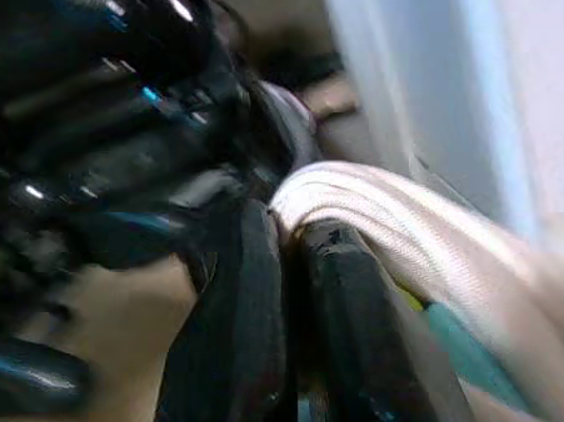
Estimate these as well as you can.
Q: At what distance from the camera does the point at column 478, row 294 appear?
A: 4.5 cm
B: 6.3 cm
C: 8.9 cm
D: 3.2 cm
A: C
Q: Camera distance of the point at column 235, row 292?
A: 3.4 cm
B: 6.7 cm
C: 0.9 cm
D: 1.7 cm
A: B
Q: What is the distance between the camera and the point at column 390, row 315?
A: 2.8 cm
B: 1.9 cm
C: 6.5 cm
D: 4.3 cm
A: C
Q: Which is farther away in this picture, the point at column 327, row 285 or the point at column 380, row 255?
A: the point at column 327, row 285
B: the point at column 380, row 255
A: B
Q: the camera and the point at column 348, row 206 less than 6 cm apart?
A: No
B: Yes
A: A
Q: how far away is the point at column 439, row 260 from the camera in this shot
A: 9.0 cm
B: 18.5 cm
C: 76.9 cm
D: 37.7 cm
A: A
